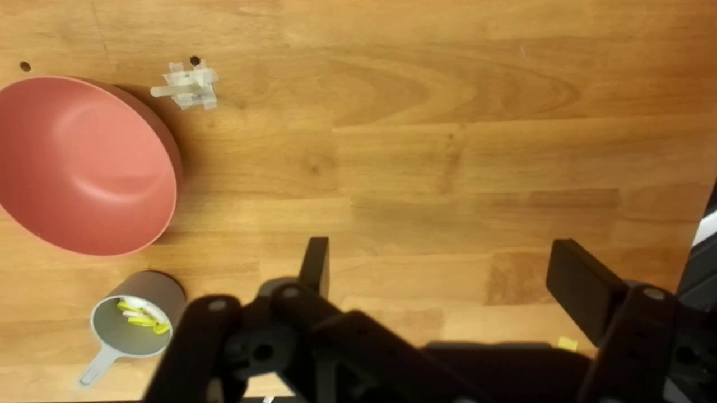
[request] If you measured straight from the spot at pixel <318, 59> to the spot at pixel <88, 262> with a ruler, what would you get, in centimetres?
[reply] 35.3 cm
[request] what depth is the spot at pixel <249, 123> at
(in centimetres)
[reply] 40.7 cm
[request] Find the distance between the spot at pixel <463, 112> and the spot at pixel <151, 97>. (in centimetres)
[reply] 30.2 cm
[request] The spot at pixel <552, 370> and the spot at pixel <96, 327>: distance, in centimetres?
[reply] 50.1 cm
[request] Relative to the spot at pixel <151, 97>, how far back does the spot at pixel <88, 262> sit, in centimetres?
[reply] 7.8 cm
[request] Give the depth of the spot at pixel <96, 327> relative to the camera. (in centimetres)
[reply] 45.1 cm
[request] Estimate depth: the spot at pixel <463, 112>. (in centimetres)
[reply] 40.1 cm
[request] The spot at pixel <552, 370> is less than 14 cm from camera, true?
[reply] Yep
